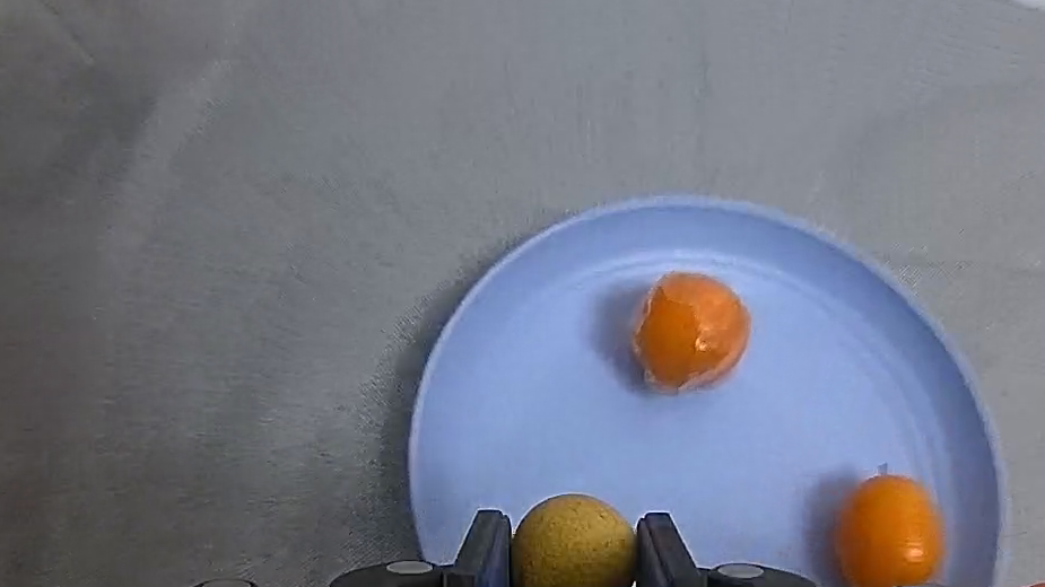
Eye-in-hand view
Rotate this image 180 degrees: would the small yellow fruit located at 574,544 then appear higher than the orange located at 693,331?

Yes.

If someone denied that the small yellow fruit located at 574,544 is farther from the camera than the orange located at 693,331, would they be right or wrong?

Right.

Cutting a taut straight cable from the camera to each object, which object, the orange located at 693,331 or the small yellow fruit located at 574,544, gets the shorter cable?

The small yellow fruit.

